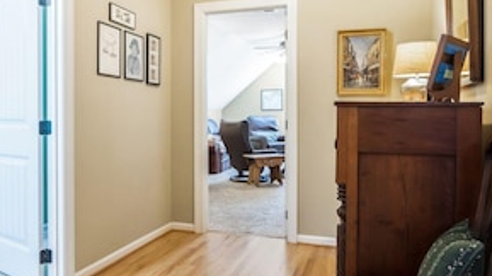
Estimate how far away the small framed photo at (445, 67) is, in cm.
183.2
